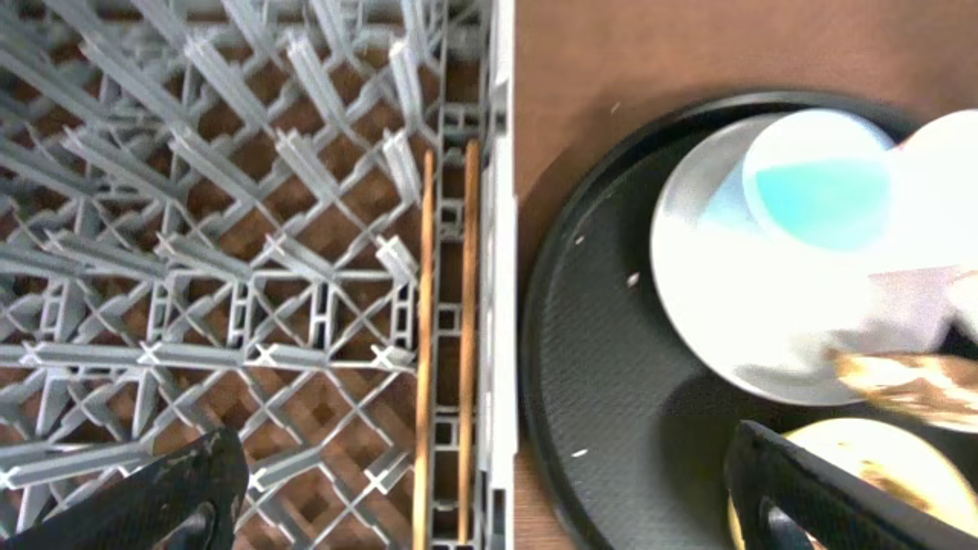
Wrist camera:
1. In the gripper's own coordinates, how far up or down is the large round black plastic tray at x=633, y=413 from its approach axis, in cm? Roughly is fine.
Down 14 centimeters
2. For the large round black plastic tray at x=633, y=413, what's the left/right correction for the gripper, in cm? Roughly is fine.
Right 9 centimeters
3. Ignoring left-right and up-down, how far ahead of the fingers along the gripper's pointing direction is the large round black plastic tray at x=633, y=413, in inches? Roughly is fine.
Approx. 7 inches
